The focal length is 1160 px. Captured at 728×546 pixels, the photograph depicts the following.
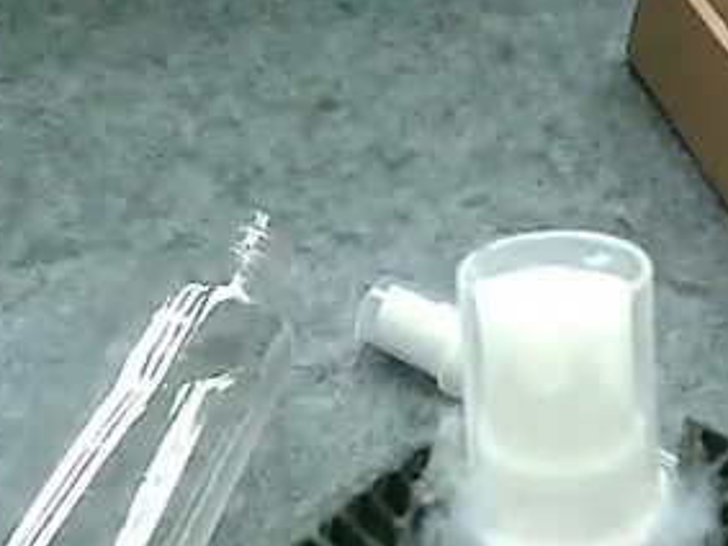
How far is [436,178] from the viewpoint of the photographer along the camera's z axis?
0.312 m

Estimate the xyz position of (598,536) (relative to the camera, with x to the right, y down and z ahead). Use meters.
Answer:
(0.022, 0.025, 0.107)

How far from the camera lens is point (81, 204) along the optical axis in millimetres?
299

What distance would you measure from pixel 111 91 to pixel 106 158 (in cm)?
2.3

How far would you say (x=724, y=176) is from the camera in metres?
0.306

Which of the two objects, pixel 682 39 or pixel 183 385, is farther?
pixel 682 39

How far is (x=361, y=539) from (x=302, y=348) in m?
0.166

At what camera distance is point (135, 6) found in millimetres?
339

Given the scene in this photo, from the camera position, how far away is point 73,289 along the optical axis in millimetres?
284

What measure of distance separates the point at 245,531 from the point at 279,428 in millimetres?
25

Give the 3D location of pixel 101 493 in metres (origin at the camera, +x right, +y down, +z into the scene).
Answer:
(-0.055, 0.046, 0.256)

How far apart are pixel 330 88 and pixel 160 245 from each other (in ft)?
0.225

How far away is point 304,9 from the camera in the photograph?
34.4 cm

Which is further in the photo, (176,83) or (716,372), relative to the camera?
(176,83)

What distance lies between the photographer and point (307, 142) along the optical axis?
31.6cm

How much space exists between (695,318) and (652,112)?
0.071 m

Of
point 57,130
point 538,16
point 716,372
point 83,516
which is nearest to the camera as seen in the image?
point 83,516

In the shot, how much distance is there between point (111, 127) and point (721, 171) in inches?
6.34

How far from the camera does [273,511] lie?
0.255 meters

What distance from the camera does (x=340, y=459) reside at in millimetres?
263

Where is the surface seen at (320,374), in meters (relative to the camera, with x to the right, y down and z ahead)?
(-0.010, 0.024, 0.275)

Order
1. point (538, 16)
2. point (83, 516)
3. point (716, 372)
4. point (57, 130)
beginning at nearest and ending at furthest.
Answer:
point (83, 516) → point (716, 372) → point (57, 130) → point (538, 16)
